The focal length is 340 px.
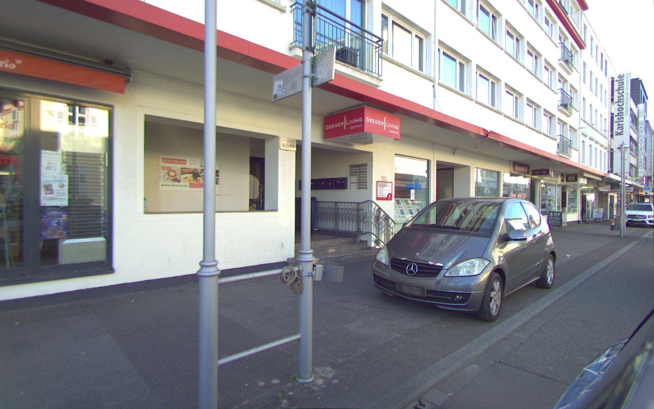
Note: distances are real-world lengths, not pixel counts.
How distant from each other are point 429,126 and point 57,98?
7887mm

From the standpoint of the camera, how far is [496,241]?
4.49 metres

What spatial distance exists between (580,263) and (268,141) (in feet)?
26.3

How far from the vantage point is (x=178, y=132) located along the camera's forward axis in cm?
762

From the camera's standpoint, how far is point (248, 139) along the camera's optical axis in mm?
8776

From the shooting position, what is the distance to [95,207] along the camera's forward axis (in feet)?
16.5

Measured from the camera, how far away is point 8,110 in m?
9.39

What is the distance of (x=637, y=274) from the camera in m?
7.17

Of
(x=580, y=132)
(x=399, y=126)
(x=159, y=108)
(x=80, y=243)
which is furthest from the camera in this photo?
(x=580, y=132)

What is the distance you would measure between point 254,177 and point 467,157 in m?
8.30

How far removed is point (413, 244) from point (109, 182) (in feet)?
15.0

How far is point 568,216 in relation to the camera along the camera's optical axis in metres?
23.2

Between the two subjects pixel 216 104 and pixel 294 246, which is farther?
pixel 294 246

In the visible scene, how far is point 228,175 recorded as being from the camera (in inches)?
330

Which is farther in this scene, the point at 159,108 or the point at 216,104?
the point at 159,108

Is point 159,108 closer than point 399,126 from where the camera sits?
Yes

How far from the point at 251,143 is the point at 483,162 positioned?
30.4 feet

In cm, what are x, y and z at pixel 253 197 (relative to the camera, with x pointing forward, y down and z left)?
(899, -8, 183)

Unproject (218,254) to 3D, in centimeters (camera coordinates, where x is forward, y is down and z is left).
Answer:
(611, 94, 189)

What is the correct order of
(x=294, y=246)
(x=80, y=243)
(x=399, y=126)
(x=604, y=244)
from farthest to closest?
(x=604, y=244), (x=399, y=126), (x=294, y=246), (x=80, y=243)

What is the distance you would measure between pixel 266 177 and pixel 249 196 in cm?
177

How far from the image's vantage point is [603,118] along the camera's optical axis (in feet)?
101

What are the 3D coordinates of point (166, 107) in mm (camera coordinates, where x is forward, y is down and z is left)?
(5517, -1455, 2542)
